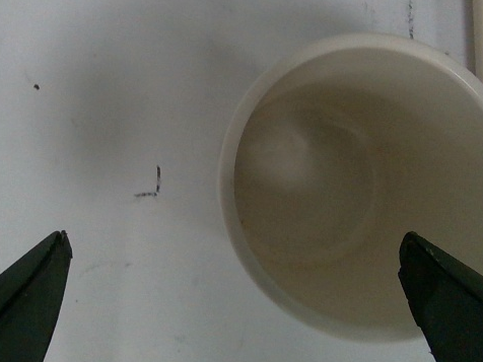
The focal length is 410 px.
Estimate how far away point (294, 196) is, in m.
0.198
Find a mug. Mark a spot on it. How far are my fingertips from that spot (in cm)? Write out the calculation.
Where the fingertips would meet: pixel (225, 235), depth ≈ 10.2 cm
Mug: pixel (367, 186), depth ≈ 19.8 cm
Ahead = object depth - fingertip depth = 19.8 - 10.2 = 9.6 cm
Right of the fingertips ≈ 7.9 cm
Down from the fingertips ≈ -0.4 cm
Straight-line distance = sqrt(ahead^2 + right^2 + down^2) = sqrt(9.6^2 + 7.9^2 + (-0.4)^2) = 12.4 cm
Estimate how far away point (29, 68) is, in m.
0.204
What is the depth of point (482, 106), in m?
0.122
